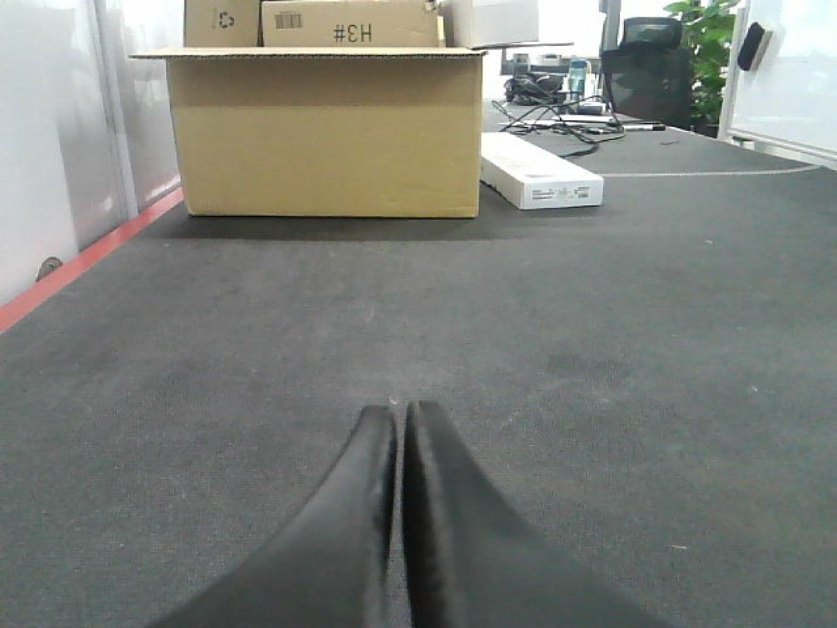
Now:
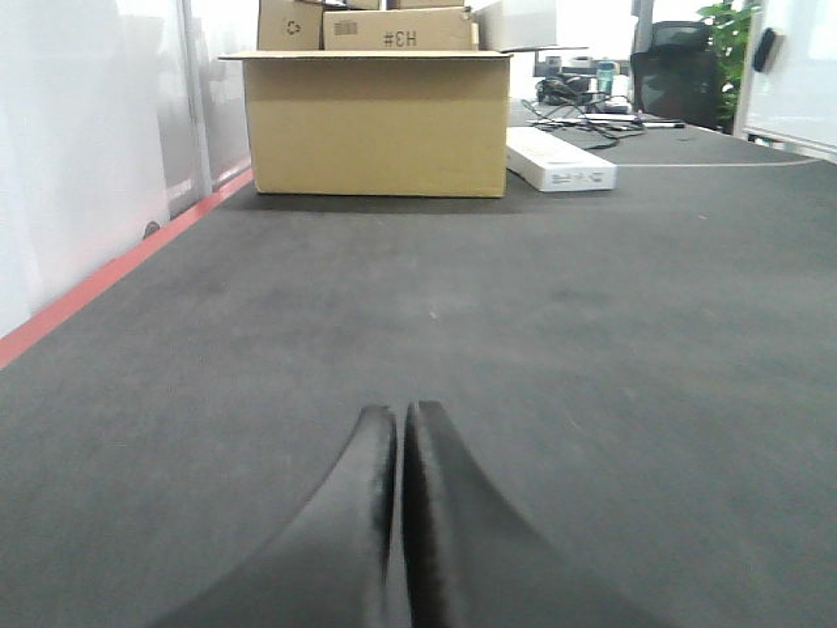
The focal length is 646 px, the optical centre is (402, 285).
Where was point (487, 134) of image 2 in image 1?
[457, 144]
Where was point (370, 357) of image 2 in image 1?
[304, 482]
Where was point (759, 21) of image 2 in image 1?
[743, 16]
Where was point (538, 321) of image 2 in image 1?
[533, 407]
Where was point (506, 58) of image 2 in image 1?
[478, 56]
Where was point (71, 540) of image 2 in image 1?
out of view
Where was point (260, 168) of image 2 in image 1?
[192, 186]
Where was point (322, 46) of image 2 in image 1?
[261, 42]
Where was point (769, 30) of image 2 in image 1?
[756, 25]
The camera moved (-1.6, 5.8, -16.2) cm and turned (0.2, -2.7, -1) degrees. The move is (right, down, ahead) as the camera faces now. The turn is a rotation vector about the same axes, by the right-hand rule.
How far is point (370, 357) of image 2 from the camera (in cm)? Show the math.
Same point in image 1: (304, 482)
Lens distortion: small
With the camera's turn undone = (304, 482) rotated by (-0.2, 2.7, 1) degrees = (331, 482)
Disparity in y = 482 − 357 = 125 px
Pixels from centre = 482 − 285 = 197 px
Depth = (focal length × move down − pixels from centre × move ahead) / disparity = (646 × 5.8 − 197 × (-16.2)) / 125 = (3746.8 − (-3191.4)) / 125 = 6938.2 / 125 = 55.5 cm
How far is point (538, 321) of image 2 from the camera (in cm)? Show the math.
Same point in image 1: (533, 407)
Lens distortion: small
With the camera's turn undone = (533, 407) rotated by (-0.2, 2.7, 1) degrees = (563, 413)
Disparity in y = 413 − 321 = 92 px
Pixels from centre = 413 − 285 = 128 px
Depth = (focal length × move down − pixels from centre × move ahead) / disparity = (646 × 5.8 − 128 × (-16.2)) / 92 = (3746.8 − (-2073.6)) / 92 = 5820.4 / 92 = 63.3 cm
